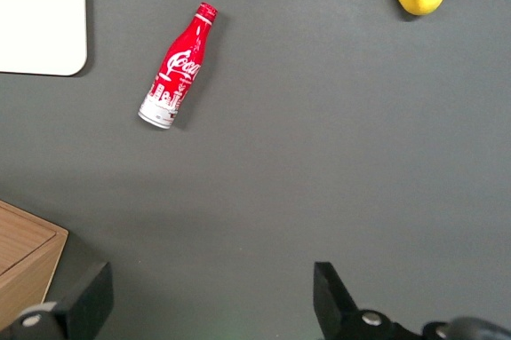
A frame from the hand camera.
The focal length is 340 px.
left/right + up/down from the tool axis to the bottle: Slide 0.060 m left and 0.136 m up.
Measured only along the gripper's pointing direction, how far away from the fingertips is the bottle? About 0.353 m.
